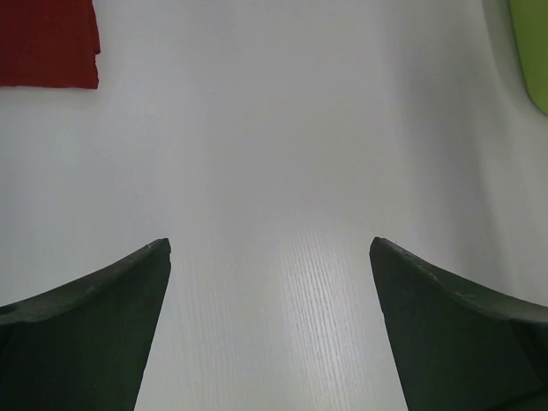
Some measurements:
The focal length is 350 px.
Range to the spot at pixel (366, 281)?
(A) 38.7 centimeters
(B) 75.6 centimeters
A
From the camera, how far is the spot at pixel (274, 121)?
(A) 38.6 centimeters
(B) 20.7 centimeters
A
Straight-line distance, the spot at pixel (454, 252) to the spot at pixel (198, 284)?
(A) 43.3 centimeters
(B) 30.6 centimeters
B
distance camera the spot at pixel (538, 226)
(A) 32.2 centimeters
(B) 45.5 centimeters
B
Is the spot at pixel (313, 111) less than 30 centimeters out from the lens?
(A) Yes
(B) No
B
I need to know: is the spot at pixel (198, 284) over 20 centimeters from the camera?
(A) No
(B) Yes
B
